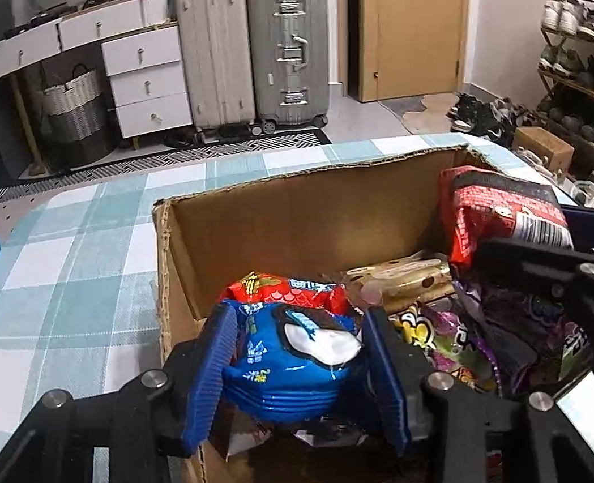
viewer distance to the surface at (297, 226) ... 26.1 centimeters.
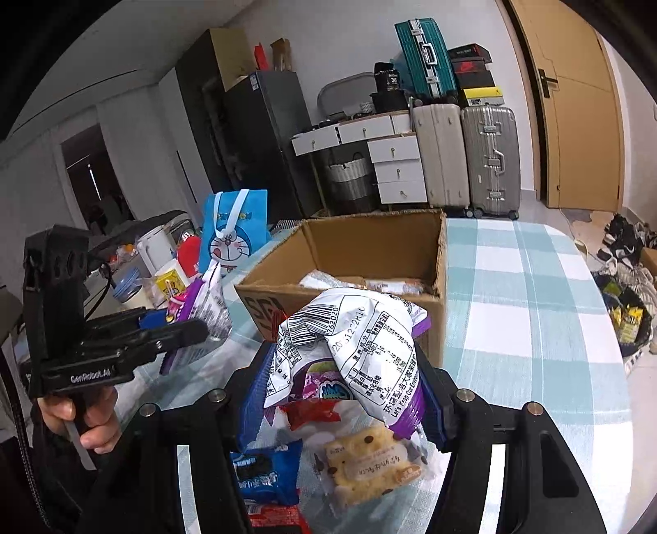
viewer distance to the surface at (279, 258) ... 33.7 centimeters.
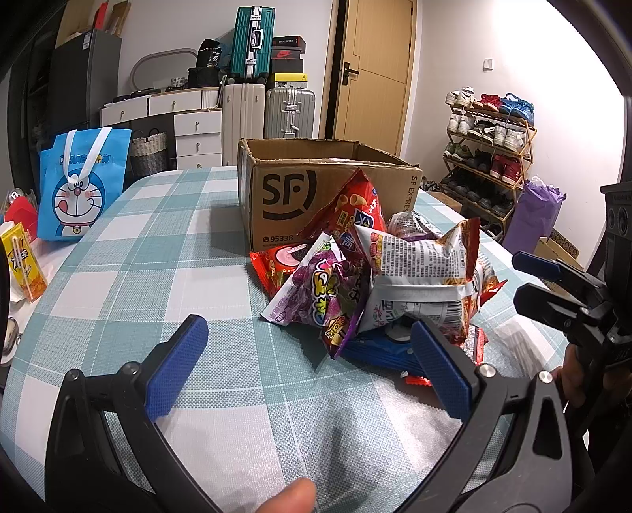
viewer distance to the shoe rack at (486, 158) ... 161.8 centimeters.
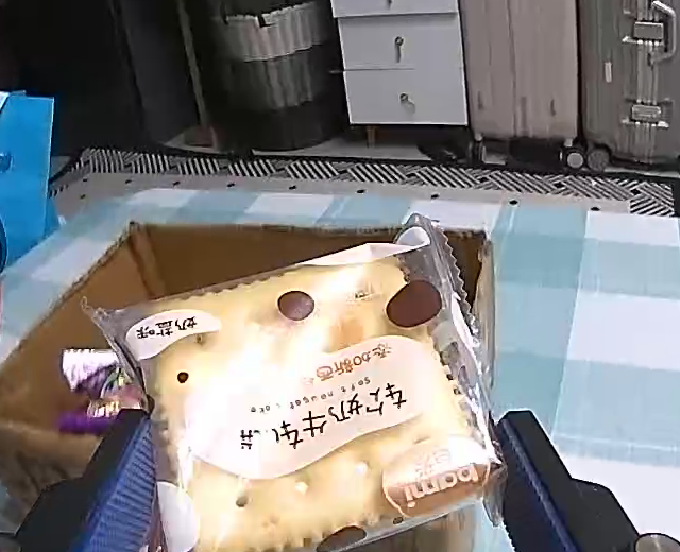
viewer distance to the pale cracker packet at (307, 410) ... 12.8 centimeters.
